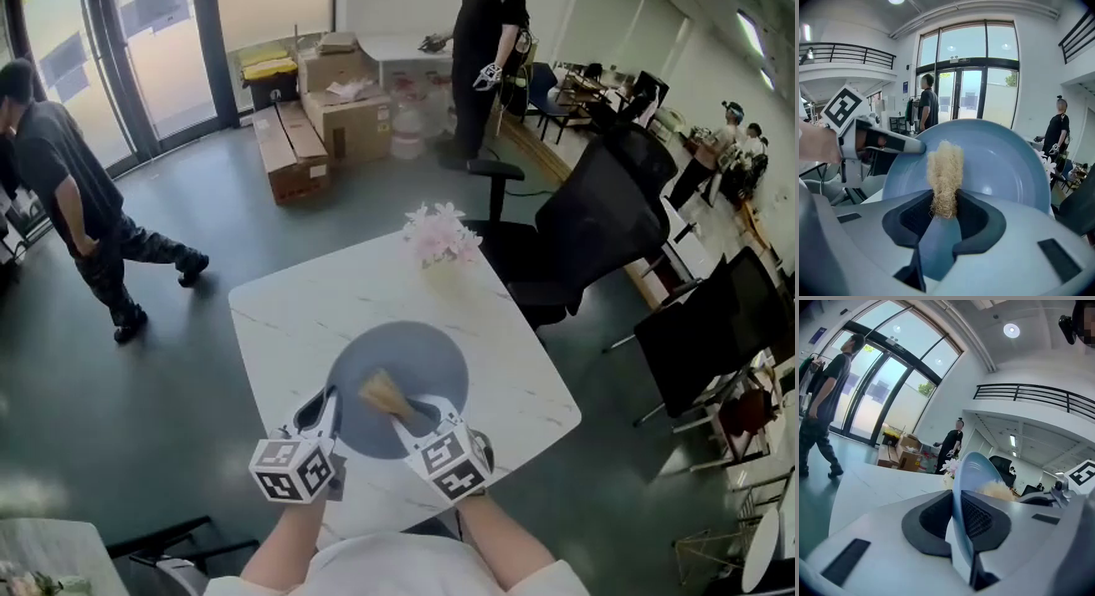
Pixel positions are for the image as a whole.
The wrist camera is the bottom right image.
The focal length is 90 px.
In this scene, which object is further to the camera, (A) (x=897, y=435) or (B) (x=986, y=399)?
(B) (x=986, y=399)

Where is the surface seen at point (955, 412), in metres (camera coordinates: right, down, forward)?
(0.284, -1.248, 2.918)

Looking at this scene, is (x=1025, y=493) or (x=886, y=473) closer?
(x=886, y=473)

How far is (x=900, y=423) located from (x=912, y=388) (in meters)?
1.08

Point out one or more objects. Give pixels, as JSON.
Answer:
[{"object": "plate", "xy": [967, 485]}]

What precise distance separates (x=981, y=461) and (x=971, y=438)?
3970 mm

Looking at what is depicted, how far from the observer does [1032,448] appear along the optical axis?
3105mm

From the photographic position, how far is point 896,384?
72.26 inches

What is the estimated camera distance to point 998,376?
2601 mm

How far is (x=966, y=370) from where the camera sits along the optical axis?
8.413 ft

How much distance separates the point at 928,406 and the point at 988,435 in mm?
3698

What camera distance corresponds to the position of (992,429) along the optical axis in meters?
4.08

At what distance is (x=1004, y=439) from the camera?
14.081 feet

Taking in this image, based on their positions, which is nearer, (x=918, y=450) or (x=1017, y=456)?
(x=918, y=450)

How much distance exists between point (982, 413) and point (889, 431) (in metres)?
2.87

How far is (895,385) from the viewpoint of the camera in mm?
1829

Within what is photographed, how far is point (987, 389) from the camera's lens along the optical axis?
8.934 ft

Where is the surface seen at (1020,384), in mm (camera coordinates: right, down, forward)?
(2270, -2023, 1823)
